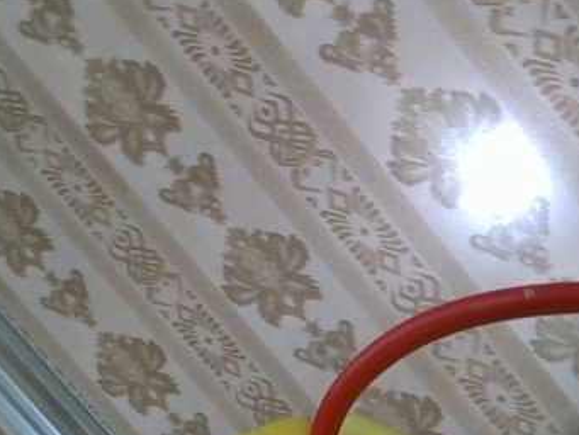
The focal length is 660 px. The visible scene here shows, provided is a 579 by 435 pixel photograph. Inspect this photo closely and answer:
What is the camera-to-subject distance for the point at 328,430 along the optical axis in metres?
0.083

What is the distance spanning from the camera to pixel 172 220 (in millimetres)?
432

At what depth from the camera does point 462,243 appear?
37.5 cm

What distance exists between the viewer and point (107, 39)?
401 millimetres

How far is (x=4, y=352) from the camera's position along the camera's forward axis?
1.615 ft

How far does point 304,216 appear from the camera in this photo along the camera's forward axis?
1.316 feet

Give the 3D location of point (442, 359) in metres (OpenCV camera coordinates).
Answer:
(0.094, 0.087, 0.406)

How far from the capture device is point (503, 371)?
1.297 ft

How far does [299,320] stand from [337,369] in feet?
0.136

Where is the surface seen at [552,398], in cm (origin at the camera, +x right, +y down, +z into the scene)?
(15.8, 10.8, 39.1)

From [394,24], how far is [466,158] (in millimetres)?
82

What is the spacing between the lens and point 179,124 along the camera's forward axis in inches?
15.98

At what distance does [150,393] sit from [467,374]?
0.759ft

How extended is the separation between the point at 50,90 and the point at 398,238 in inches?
9.42

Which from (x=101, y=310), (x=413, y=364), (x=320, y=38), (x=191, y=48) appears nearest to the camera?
(x=320, y=38)

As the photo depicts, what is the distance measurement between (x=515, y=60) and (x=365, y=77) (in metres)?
0.078

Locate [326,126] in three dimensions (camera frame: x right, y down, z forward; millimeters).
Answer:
(21, -52, 376)

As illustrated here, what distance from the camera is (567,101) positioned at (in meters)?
0.330

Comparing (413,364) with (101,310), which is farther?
(101,310)

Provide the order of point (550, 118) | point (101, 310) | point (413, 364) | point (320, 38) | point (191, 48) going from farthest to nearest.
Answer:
point (101, 310) → point (413, 364) → point (191, 48) → point (320, 38) → point (550, 118)

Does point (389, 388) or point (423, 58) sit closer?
point (423, 58)

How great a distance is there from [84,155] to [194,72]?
0.331 feet
